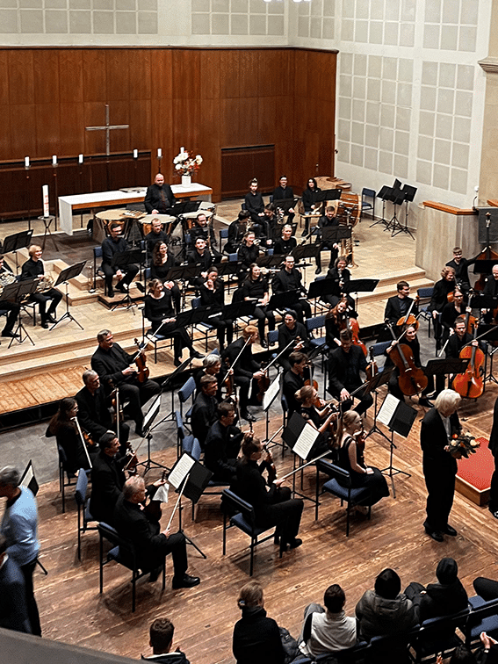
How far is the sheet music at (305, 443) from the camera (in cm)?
882.0
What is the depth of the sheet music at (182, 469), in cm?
825.0
